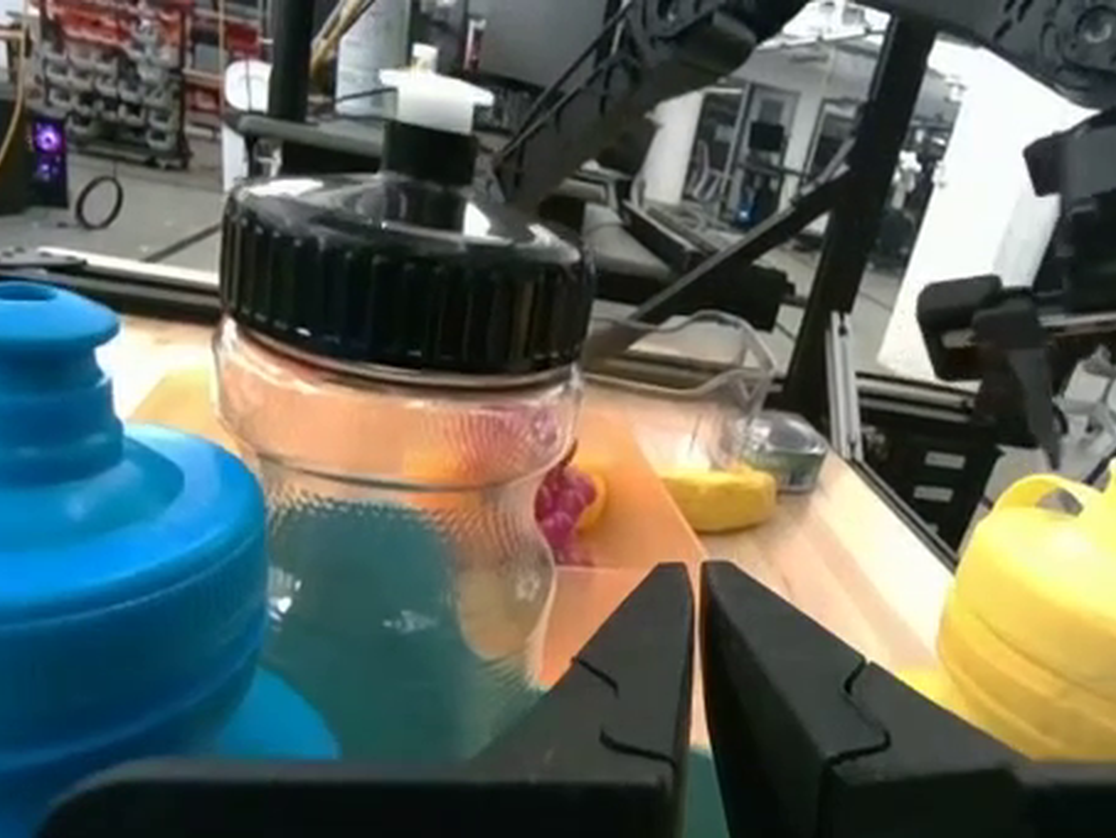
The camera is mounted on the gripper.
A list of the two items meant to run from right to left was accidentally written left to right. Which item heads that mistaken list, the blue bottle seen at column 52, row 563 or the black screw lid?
the blue bottle
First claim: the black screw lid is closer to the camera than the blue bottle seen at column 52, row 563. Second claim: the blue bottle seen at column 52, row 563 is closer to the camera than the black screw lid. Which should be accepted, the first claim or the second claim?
the second claim
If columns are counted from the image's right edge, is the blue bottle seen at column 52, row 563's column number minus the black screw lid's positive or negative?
positive
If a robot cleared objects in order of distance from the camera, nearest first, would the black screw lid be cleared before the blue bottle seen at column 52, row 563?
no
